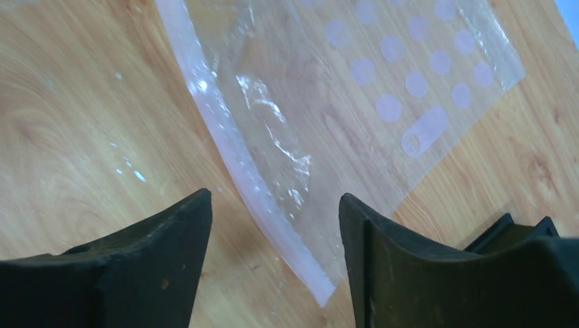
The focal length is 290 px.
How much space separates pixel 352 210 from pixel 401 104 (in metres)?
0.189

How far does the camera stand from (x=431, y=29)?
290 millimetres

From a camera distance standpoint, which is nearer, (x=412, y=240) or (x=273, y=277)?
(x=412, y=240)

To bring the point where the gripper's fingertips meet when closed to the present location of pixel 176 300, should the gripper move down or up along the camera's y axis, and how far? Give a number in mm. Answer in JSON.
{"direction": "down", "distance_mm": 29}

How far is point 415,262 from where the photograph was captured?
0.198 ft

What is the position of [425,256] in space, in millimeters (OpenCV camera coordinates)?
(32, 21, 66)

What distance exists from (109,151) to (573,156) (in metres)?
0.479

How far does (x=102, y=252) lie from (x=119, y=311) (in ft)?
0.051

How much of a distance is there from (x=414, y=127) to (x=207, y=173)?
0.191 metres

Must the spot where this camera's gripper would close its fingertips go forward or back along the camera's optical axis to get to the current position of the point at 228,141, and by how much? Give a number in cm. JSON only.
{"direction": "forward", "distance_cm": 7.0}

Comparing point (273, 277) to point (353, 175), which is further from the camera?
point (353, 175)

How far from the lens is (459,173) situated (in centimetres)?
28.6

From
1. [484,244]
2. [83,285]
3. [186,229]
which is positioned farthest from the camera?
[484,244]

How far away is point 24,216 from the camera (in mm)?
178

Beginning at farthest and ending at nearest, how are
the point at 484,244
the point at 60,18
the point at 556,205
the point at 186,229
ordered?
the point at 556,205 → the point at 484,244 → the point at 60,18 → the point at 186,229

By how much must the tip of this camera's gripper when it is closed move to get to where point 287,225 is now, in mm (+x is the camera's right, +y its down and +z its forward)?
(6, 31, 79)

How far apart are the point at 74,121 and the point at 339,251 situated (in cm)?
21.3

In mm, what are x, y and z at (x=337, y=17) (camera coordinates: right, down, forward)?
(45, -127, 257)

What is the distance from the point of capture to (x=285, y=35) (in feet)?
0.788

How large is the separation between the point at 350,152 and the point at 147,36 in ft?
0.588

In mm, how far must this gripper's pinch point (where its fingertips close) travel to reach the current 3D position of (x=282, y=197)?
80

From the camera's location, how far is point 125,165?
197 mm

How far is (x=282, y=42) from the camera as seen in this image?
239 mm

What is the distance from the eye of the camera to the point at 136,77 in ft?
0.667

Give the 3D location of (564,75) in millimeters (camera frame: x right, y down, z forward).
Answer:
(334, -104, 349)

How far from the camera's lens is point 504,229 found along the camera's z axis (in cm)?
28.7

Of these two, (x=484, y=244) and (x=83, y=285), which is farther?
(x=484, y=244)
